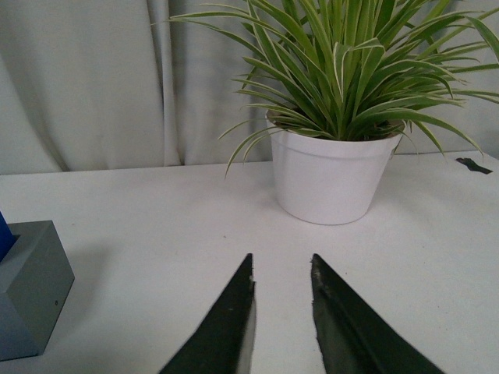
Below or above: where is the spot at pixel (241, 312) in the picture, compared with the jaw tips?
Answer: Below
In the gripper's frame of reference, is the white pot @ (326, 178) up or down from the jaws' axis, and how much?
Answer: Down: 109 millimeters
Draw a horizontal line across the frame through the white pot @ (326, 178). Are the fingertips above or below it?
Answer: Below
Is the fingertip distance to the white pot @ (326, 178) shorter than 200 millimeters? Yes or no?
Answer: No
